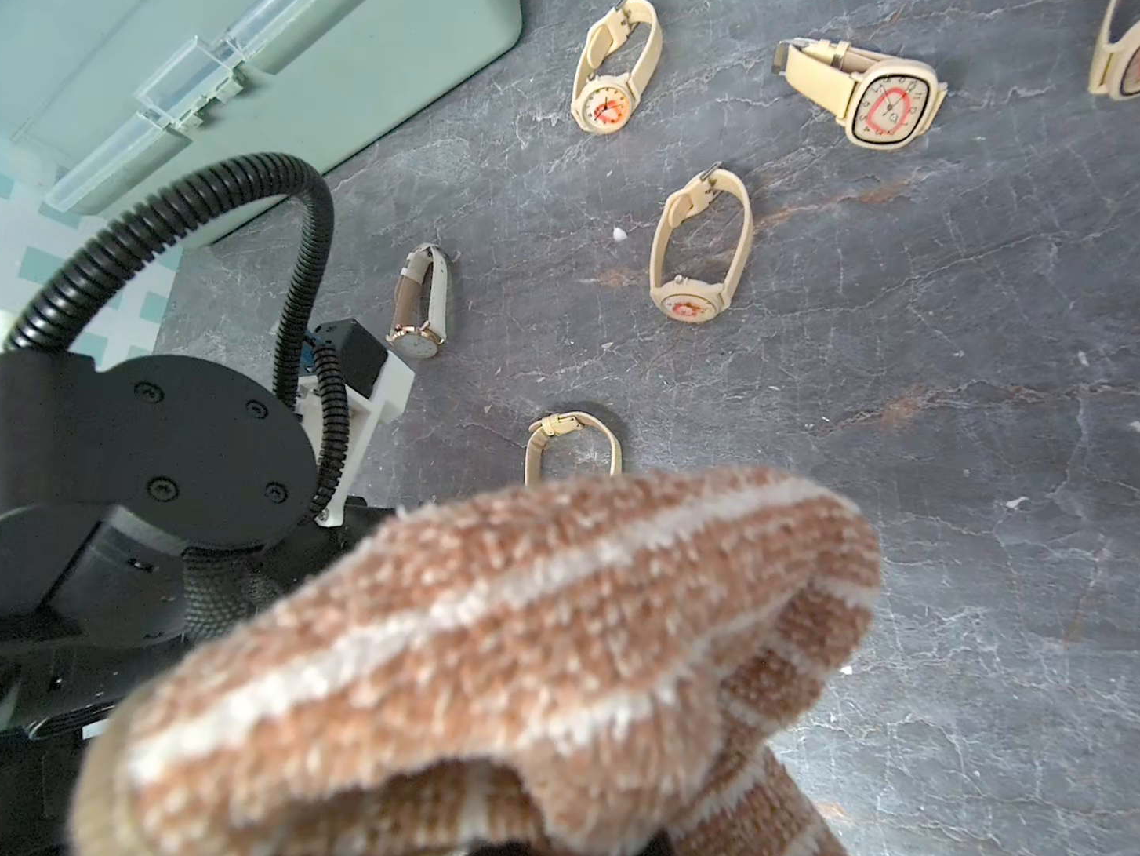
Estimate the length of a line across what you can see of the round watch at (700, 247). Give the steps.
True size ≈ 8.0 cm
Endpoints: (678, 319), (725, 170)
Size in pixels = √((725 − 678)² + (319 − 170)²) = 156 px
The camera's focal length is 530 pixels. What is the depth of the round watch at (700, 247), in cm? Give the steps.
Depth = focal length × true size / size in pixels = 530 × 8.0 / 156 = 27.2 cm
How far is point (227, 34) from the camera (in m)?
0.33
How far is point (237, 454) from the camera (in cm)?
14.6
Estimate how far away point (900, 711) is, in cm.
22.5
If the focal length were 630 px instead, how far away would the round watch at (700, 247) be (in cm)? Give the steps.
Depth = focal length × true size / size in pixels = 630 × 8.0 / 156 = 32.3 cm
